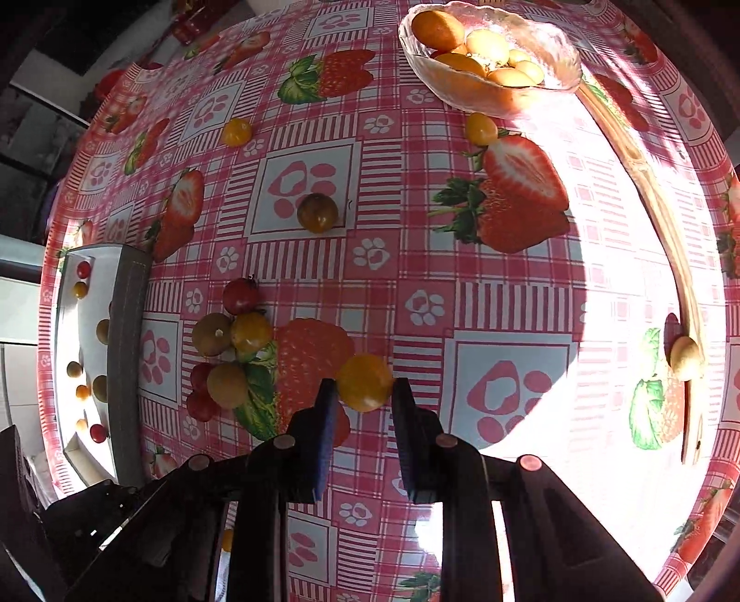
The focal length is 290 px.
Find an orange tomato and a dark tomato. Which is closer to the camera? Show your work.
Orange tomato: at (365, 381), depth ≈ 10.9 cm
Dark tomato: at (317, 212), depth ≈ 14.1 cm
Depths: 10.9 < 14.1
Closer: orange tomato
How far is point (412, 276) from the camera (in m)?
0.142
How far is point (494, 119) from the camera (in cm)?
13.8
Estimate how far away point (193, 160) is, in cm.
19.2
